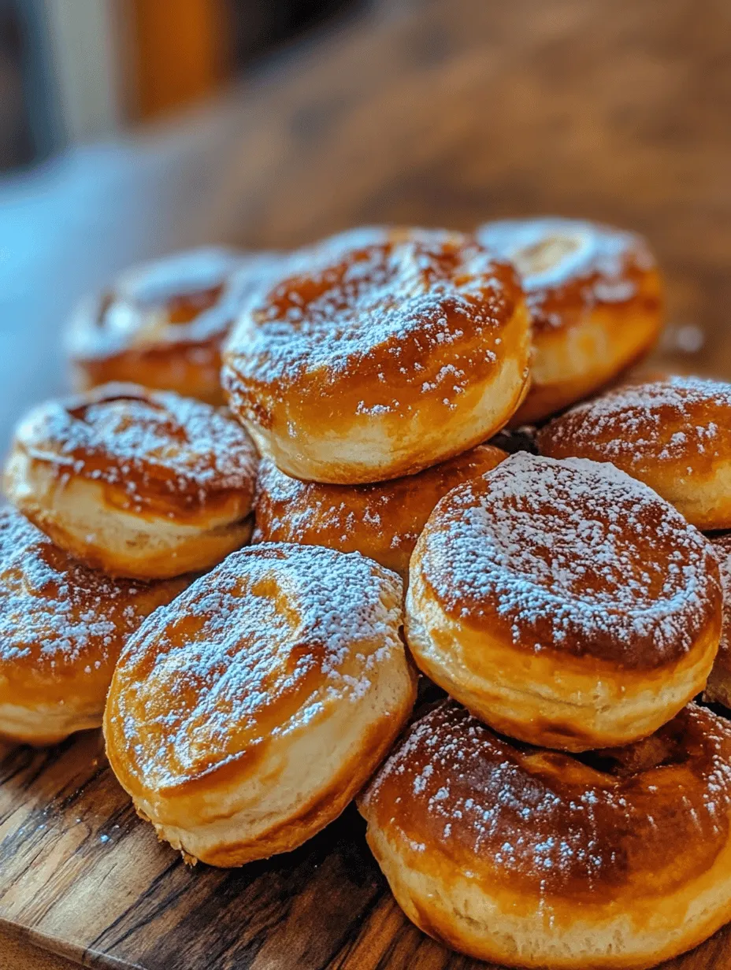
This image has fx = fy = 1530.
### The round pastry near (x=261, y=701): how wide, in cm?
8.0 cm.

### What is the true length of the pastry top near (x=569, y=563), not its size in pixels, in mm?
71 mm.

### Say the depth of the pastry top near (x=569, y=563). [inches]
14.0 in.

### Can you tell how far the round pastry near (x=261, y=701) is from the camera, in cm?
34.8 cm.

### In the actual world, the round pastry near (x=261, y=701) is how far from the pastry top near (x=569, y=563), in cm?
7.8 cm.

